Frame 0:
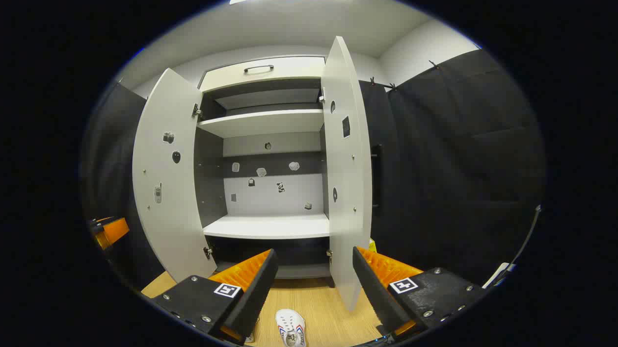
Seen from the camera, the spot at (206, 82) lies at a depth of 43.3 cm.
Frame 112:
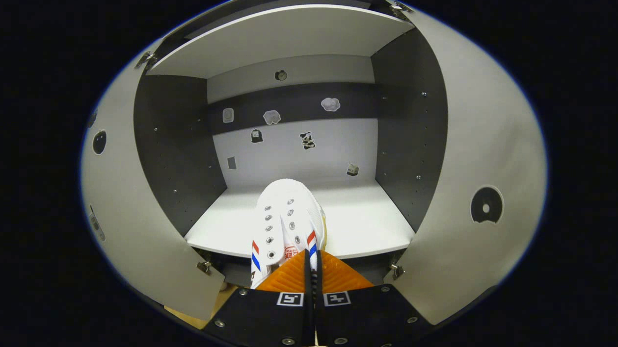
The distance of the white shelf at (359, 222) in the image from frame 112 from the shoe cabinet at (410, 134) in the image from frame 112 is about 22.1 cm.
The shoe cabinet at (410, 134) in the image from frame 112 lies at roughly 23.6 cm from the camera.
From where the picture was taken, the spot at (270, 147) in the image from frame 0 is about 72.8 cm away.
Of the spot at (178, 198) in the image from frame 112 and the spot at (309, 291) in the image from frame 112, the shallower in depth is the spot at (309, 291) in the image from frame 112.
